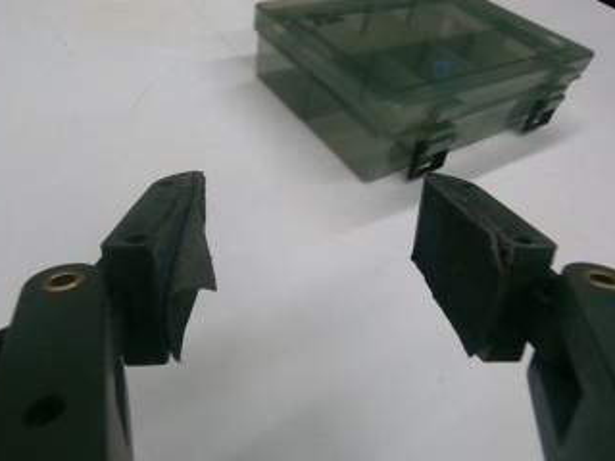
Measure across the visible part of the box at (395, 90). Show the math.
Physical size ≈ 20.0 cm
Edges: (271, 90), (565, 90)
Size in pixels = 565 − 271 = 294 px
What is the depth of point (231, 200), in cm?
21.5
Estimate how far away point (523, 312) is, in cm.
8.2
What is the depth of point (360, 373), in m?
0.164
